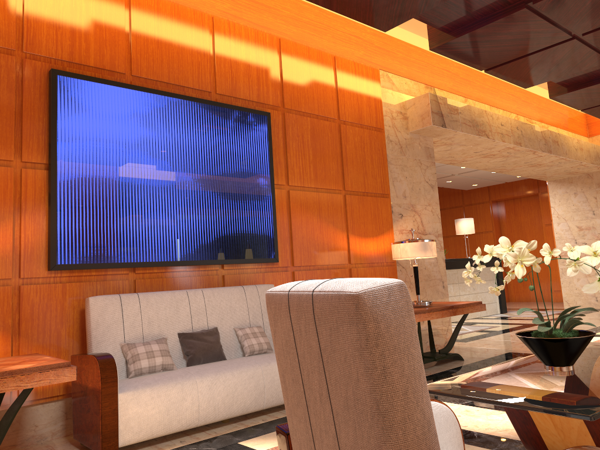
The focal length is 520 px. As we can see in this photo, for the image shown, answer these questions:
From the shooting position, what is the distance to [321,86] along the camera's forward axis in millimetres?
5671

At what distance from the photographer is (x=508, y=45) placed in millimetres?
5527

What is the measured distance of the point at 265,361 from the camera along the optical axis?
3831mm

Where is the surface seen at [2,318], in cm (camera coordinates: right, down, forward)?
(-193, 74, 337)

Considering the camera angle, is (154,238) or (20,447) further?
(154,238)

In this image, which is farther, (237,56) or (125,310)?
(237,56)

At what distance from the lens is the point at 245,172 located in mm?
4758

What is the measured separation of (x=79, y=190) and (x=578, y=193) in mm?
10313

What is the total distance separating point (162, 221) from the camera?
4148 millimetres

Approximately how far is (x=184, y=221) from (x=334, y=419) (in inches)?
133

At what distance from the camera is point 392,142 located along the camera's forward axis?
253 inches

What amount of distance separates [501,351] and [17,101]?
543 centimetres

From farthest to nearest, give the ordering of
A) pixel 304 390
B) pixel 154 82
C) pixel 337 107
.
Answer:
pixel 337 107 > pixel 154 82 > pixel 304 390

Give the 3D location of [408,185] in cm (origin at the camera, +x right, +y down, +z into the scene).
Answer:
(135, -24, 650)

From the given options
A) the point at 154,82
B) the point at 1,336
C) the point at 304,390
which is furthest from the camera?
the point at 154,82

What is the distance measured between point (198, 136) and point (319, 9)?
2402 mm

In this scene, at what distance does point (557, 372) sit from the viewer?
7.46ft

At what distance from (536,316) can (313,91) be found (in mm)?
6636

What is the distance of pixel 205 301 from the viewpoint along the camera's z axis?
13.3ft

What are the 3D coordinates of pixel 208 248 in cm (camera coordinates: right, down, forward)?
(-77, 38, 439)

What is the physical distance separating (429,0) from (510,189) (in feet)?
32.8

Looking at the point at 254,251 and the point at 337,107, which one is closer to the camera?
the point at 254,251

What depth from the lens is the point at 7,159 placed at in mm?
3528
